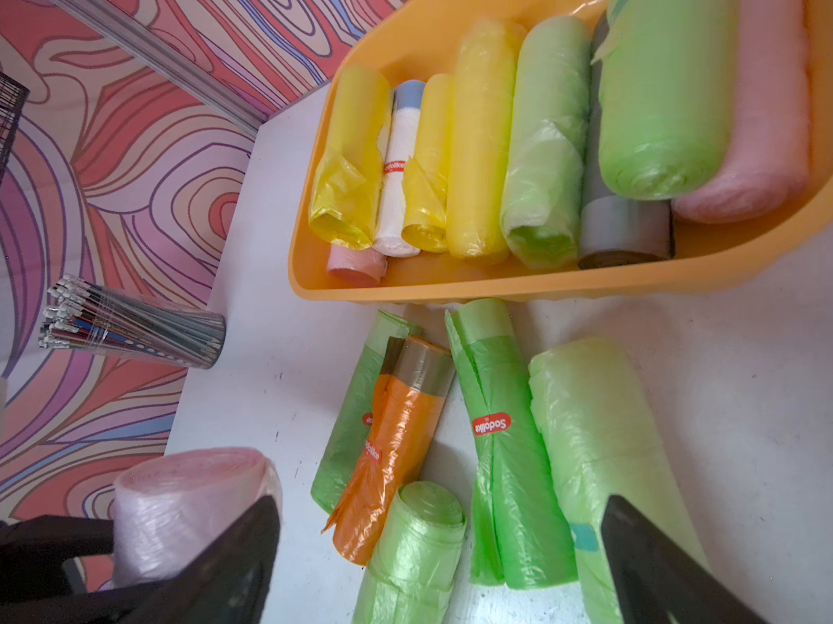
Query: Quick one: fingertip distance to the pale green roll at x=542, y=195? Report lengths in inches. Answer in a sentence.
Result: The pale green roll at x=542, y=195 is 6 inches away.
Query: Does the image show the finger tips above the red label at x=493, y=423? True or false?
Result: False.
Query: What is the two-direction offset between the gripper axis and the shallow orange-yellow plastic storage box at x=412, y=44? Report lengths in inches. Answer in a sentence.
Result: Jog 1 inch left and 6 inches up.
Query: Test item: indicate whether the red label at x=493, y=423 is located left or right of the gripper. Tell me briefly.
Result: Right, that's it.
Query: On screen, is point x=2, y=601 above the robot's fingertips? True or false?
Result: False.
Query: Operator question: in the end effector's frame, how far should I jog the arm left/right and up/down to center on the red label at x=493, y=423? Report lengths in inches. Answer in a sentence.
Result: It's 1 inch right and 2 inches down in the gripper's frame.
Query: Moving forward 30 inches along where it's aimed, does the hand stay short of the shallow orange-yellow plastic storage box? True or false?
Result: False.
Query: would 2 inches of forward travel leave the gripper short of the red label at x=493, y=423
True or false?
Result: True.
